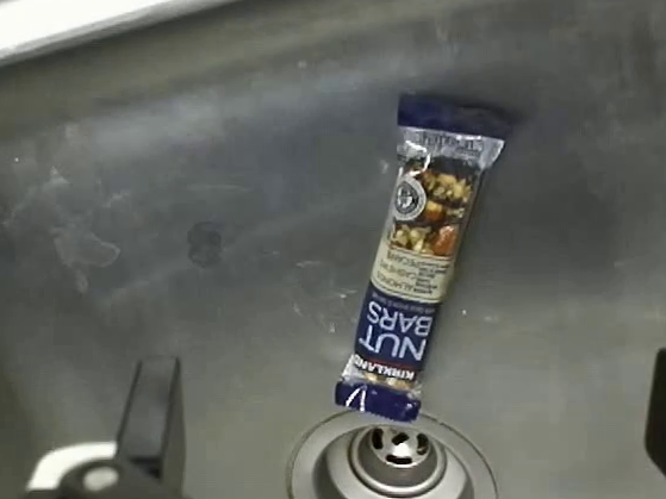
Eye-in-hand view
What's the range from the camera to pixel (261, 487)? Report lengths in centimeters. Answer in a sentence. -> The camera sees pixel (261, 487) at a depth of 48.7 centimeters.
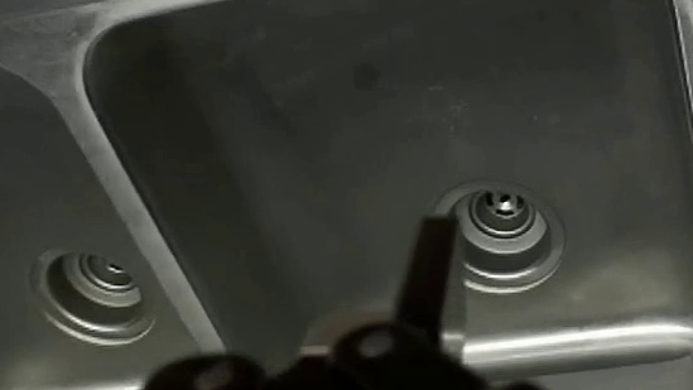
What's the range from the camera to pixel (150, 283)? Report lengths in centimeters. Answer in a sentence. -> The camera sees pixel (150, 283) at a depth of 88.5 centimeters.
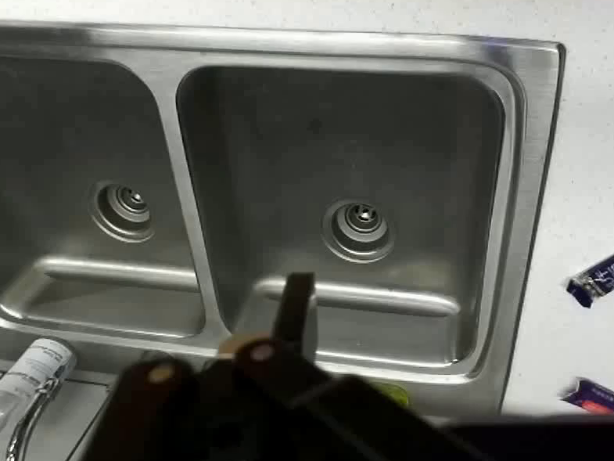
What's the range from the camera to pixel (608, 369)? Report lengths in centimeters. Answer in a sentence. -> The camera sees pixel (608, 369) at a depth of 70.6 centimeters.
